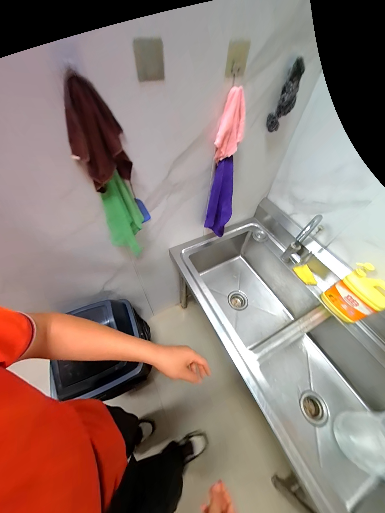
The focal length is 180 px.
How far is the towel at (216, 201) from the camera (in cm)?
76.9
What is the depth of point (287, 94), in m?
0.588
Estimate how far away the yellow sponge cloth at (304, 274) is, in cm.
85.6
